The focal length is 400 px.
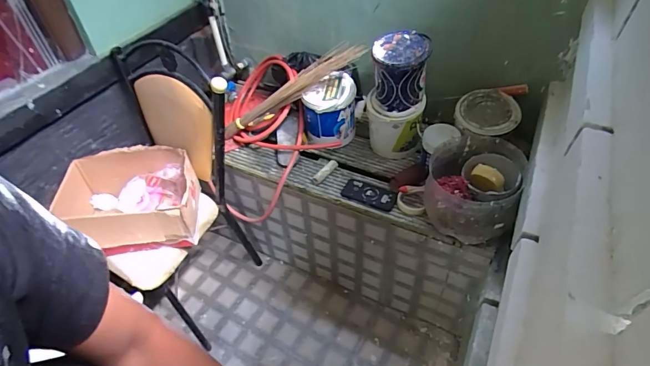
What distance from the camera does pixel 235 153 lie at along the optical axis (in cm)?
137.1

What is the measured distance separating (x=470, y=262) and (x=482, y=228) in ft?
0.56

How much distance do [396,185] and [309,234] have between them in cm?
39.3

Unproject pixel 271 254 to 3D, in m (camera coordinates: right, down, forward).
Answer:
(-0.230, 0.306, 1.697)

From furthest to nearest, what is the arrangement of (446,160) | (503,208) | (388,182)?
1. (388,182)
2. (446,160)
3. (503,208)

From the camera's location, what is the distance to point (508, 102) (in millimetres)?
1153

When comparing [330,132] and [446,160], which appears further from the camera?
[330,132]

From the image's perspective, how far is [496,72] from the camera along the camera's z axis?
3.954ft

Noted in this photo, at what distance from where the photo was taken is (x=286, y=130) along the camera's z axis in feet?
4.51

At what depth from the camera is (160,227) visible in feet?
3.52

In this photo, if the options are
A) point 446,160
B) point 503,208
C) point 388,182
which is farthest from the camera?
point 388,182

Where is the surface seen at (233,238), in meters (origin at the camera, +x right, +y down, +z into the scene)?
(-0.410, 0.251, 1.779)

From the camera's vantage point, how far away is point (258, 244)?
5.523 ft

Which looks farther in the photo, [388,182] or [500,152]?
[388,182]

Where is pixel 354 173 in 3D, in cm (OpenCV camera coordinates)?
(9.9, -3.1, 132.0)

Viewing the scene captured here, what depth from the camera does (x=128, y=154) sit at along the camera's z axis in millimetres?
1189

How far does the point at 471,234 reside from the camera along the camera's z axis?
1035mm

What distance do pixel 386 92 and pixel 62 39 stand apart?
89.5 centimetres

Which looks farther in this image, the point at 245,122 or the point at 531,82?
the point at 245,122

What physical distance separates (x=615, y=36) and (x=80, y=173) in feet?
4.47

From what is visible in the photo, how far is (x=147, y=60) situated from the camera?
1140 mm

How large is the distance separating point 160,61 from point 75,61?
8.85 inches

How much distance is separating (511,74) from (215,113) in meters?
0.88
